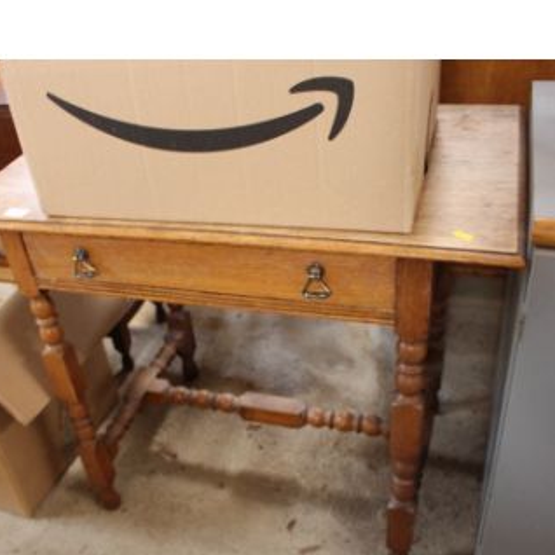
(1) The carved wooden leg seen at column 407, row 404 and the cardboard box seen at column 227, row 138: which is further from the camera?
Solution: carved wooden leg
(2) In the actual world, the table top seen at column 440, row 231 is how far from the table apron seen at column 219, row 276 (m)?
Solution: 0.38
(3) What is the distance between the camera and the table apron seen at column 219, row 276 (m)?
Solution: 1.63
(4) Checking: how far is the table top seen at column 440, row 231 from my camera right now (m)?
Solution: 1.46
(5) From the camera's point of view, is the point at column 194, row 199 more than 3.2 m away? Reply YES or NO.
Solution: NO.
